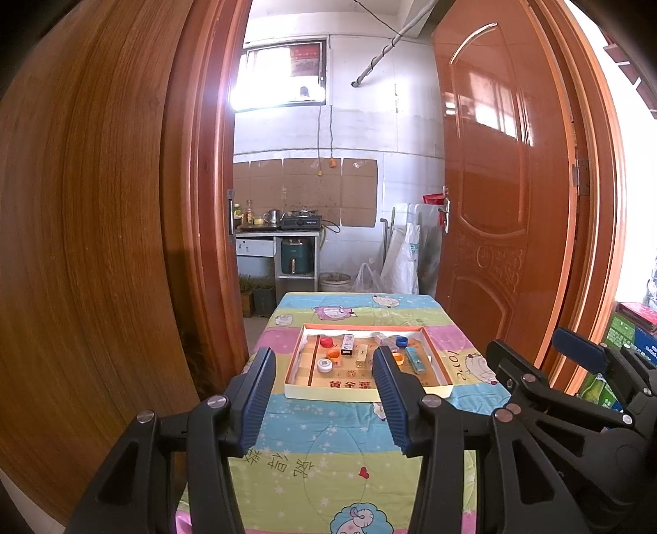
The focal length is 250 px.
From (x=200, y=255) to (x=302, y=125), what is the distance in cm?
228.8

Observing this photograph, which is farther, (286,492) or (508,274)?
(508,274)

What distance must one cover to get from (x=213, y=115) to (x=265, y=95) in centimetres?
244.1

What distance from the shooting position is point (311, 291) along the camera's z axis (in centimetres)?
210.3

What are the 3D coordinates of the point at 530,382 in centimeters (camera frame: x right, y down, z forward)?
(9.3, 4.3, 8.0)

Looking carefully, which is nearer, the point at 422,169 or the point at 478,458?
the point at 478,458

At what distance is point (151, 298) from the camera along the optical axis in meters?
0.23

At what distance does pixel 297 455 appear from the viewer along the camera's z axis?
0.957ft

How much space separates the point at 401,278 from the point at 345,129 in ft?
5.01

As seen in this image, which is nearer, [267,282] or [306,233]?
[306,233]

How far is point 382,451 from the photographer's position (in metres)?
0.30

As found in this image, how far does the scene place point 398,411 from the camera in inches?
3.14

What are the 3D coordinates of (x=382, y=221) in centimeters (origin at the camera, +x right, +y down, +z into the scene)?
(53.5, -62.7, 231.2)

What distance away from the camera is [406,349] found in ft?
1.73

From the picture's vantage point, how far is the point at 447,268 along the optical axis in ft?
3.93

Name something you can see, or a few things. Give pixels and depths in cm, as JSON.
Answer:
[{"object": "shallow cardboard tray", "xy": [329, 393], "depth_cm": 39.6}, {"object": "white cap", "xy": [325, 364], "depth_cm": 47.9}]

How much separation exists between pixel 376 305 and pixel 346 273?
162.9 centimetres

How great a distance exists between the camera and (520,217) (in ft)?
2.02
